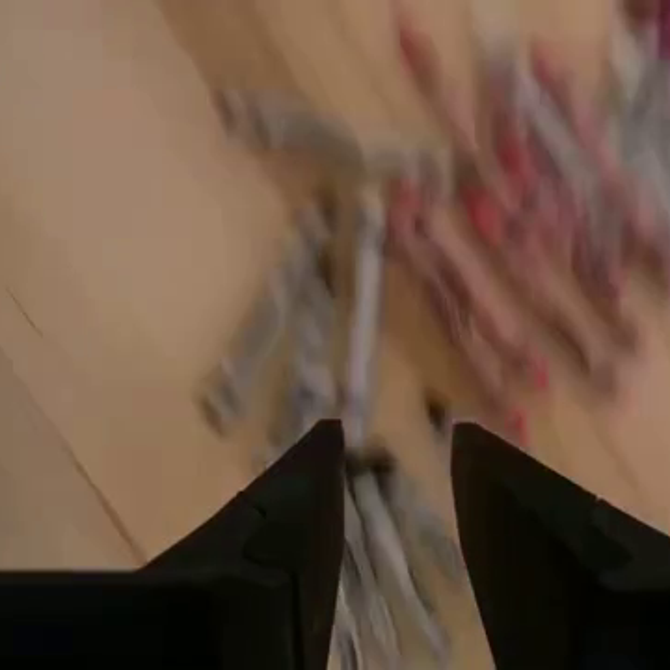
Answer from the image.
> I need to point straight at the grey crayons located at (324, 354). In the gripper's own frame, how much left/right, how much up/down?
Move 0.7 inches to the left and 1.0 inches down.
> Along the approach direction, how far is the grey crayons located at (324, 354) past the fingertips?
Around 4.1 inches to go.
